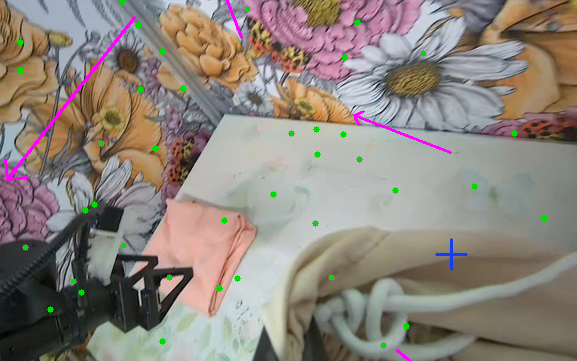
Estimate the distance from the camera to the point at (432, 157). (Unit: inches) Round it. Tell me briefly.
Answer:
Approximately 23 inches.
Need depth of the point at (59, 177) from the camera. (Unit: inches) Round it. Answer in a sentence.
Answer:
It's 26 inches away.
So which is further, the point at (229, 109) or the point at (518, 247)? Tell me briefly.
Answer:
Probably the point at (229, 109).
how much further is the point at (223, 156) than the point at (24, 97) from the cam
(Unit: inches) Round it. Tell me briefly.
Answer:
Estimated 11 inches.
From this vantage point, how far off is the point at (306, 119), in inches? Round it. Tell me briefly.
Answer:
About 32 inches from the camera.
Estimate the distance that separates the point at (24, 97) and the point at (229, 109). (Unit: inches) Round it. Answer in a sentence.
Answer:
My estimate is 20 inches.
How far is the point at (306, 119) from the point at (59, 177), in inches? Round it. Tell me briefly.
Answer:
Roughly 24 inches.
